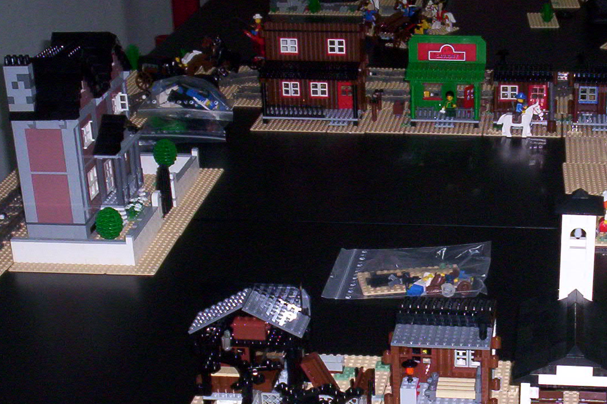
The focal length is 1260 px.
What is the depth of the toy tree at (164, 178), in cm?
179.0
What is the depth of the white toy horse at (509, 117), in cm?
203.3
